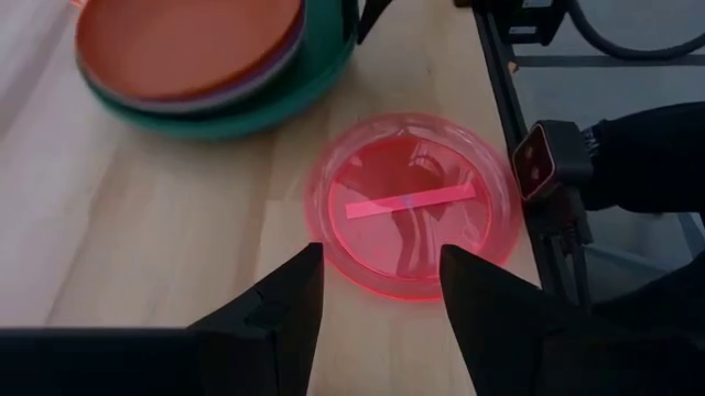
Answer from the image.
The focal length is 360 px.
- Euclidean the pink plate near (410, 204)–point (364, 252): 2.1in
- the pink plate near (410, 204) camera depth: 10.8in
- point (111, 318) to point (490, 300) straight line: 10.2in
- point (152, 334) camera distance: 1.3in
- point (111, 318) distance from viewpoint: 9.3in
- point-to-point distance point (46, 87)–point (152, 334): 17.2in
- measured distance point (413, 212) to point (30, 77): 15.7in
- farther from camera (point (46, 87) vs point (364, 252)): point (46, 87)
